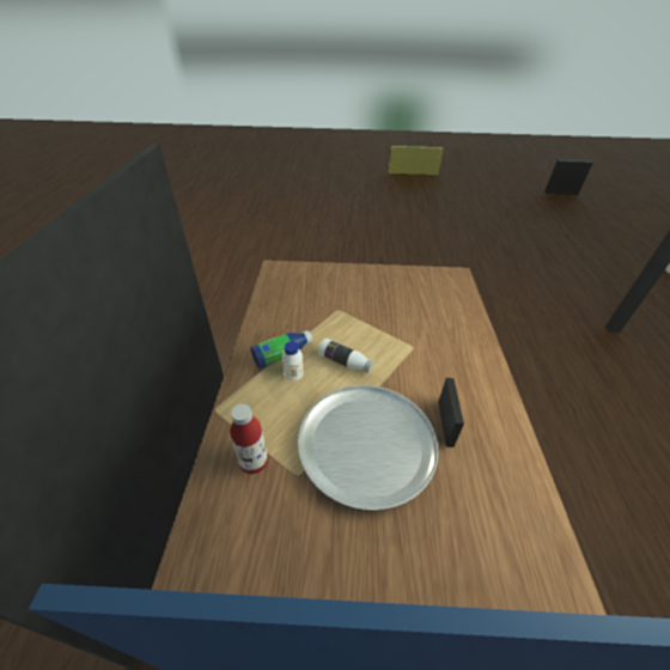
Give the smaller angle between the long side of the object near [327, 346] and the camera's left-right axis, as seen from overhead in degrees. 31°.
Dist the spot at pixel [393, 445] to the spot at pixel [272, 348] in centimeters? 33.1 cm.
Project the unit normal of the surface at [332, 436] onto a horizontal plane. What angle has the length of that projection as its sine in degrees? 0°.
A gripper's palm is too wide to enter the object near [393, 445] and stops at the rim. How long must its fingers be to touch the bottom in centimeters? 1.6 cm.
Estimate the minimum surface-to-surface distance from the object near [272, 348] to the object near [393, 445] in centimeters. 14.1 cm.
